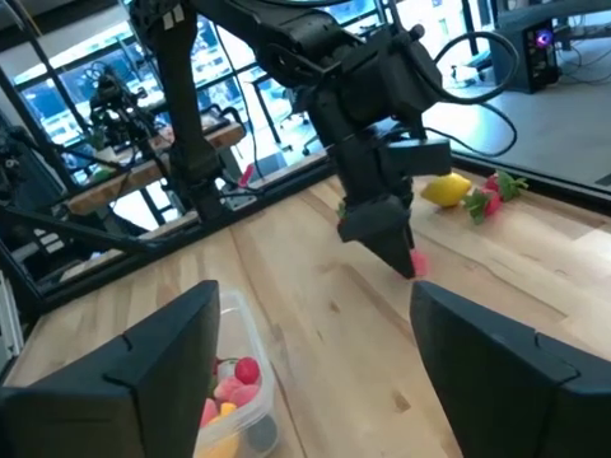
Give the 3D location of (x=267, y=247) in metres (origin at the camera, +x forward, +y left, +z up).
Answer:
(0.638, 0.059, -0.029)

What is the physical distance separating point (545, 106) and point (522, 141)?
1.915 ft

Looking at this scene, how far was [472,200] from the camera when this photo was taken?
48.9 centimetres

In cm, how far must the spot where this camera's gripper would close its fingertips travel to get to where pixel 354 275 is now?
38.2

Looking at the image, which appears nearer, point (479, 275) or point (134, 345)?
point (134, 345)

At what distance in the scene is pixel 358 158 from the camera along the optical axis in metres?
0.40

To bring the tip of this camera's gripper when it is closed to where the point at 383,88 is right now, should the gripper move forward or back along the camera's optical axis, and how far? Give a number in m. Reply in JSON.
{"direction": "forward", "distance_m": 0.224}

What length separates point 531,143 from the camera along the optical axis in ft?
8.13

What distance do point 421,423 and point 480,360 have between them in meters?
0.25

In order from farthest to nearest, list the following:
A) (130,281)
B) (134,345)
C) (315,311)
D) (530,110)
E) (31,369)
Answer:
(530,110), (130,281), (31,369), (315,311), (134,345)

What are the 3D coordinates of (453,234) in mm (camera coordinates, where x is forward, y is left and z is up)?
(485, -171, -7)

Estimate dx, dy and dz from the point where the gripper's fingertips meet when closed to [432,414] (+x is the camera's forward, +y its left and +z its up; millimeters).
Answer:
(191, -85, -115)

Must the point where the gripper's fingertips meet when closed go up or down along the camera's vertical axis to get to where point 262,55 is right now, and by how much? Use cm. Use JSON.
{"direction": "up", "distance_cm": 18.5}

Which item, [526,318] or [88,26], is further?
[88,26]

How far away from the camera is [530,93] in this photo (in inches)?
125.65

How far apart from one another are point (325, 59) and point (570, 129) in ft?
8.48

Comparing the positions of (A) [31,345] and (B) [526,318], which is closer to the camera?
(B) [526,318]

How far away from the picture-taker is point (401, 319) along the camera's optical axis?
39.5 cm

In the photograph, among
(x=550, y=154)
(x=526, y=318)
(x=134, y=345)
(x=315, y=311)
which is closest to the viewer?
(x=134, y=345)

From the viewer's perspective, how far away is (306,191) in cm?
78.8

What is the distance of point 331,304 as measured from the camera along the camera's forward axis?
0.45 m

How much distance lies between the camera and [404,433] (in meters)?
0.29

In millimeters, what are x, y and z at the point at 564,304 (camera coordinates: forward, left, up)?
(343, -211, -62)

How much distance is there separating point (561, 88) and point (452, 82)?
929 millimetres

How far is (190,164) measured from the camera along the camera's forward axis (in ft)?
2.23

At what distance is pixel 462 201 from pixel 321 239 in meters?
0.20

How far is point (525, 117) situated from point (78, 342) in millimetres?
3031
